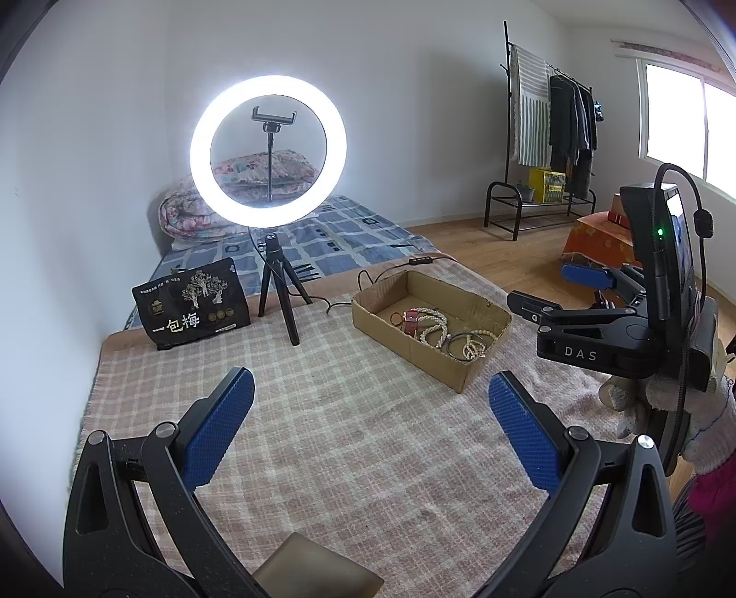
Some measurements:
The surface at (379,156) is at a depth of 171 centimeters.
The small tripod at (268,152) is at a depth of 39 centimeters.
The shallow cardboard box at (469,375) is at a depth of 38 centimeters.
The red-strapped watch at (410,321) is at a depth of 46 centimeters.
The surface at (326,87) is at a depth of 136 centimeters.
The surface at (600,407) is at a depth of 32 centimeters.
